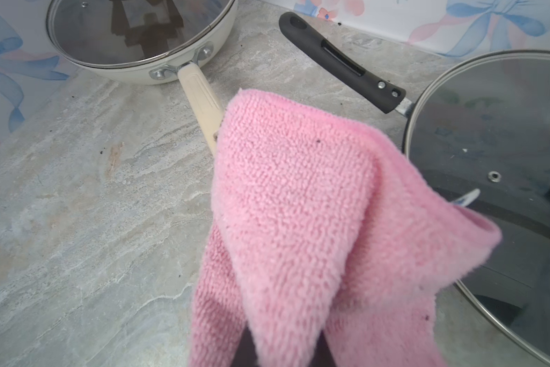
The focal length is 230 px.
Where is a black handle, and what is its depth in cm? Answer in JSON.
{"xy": [385, 95], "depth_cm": 27.6}
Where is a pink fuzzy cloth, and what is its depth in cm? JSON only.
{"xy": [336, 247], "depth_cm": 7.1}
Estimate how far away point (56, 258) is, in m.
0.314
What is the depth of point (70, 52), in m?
0.339
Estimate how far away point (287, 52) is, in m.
0.434
